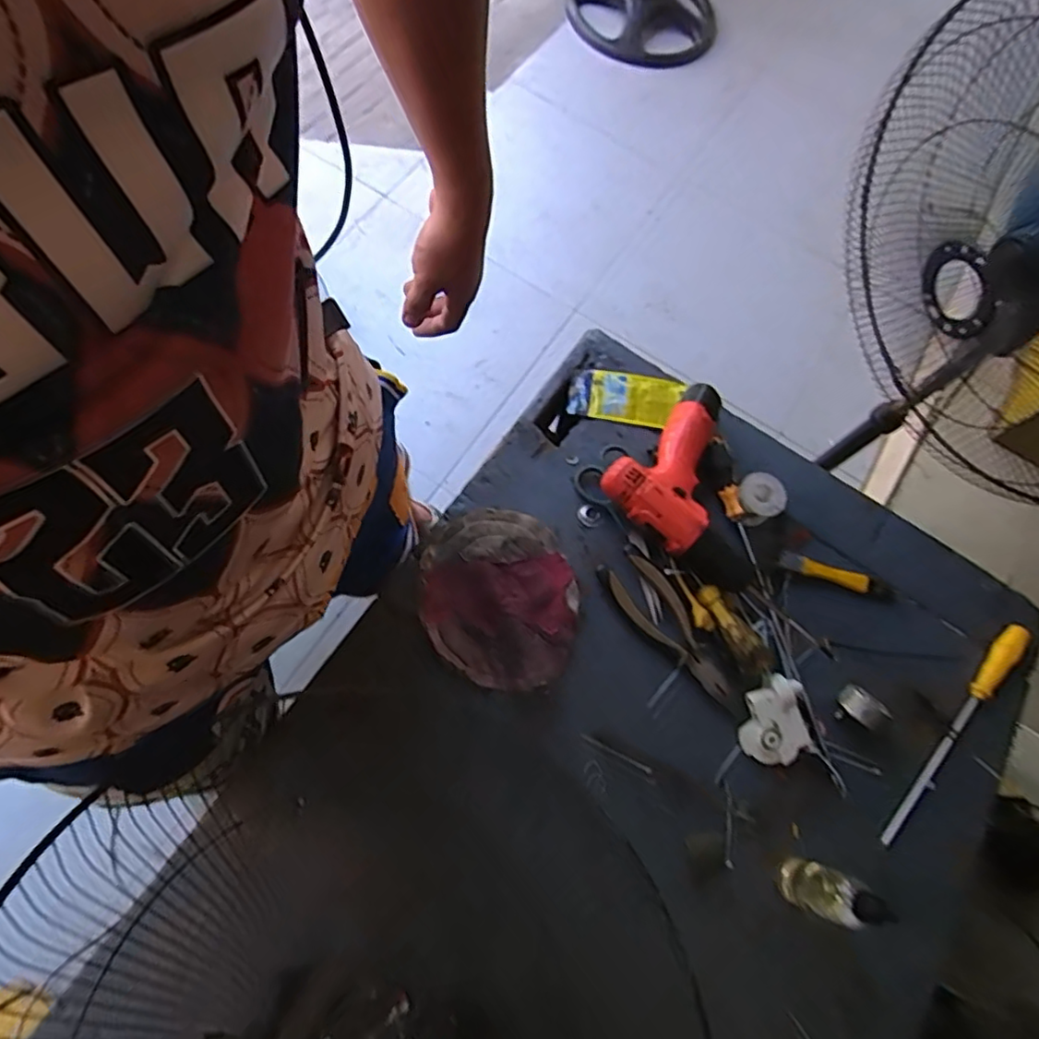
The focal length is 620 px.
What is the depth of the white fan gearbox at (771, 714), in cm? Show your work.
Opposite edges: (775, 673), (775, 766)
Actual size across the line of sight ≈ 9.4 cm
Size in pixels = 766 - 673 = 93 px
Distance = focal length × actual size / size in pixels = 620 × 9.4 / 93 = 62.7 cm
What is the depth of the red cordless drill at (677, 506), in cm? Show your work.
Opposite edges: (622, 456), (750, 585)
Actual size across the line of sight ≈ 20.3 cm
Size in pixels = √((750 - 622)² + (585 - 456)²) = 182 px
Distance = focal length × actual size / size in pixels = 620 × 20.3 / 182 = 69.2 cm
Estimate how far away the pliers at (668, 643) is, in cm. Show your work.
Opposite edges: (627, 556), (743, 702)
Actual size across the line of sight ≈ 19.4 cm
Size in pixels = √((743 - 627)² + (702 - 556)²) = 186 px
Distance = focal length × actual size / size in pixels = 620 × 19.4 / 186 = 64.7 cm
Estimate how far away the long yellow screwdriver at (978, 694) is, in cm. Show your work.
Opposite edges: (1025, 628), (879, 838)
Actual size across the line of sight ≈ 27.1 cm
Size in pixels = √((1025 - 879)² + (838 - 628)²) = 256 px
Distance = focal length × actual size / size in pixels = 620 × 27.1 / 256 = 65.6 cm
